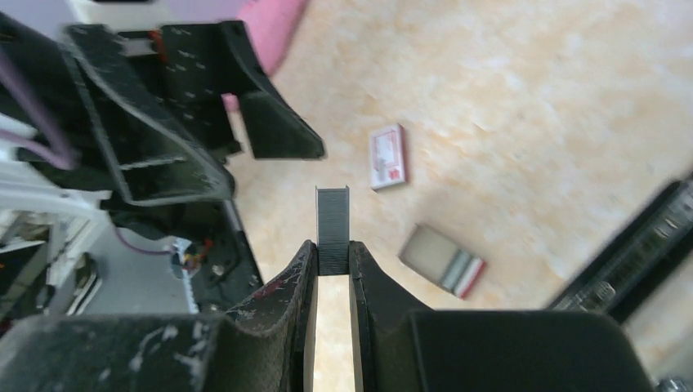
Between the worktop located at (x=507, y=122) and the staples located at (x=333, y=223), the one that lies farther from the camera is the worktop.
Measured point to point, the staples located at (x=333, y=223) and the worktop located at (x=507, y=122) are 0.26 m apart.
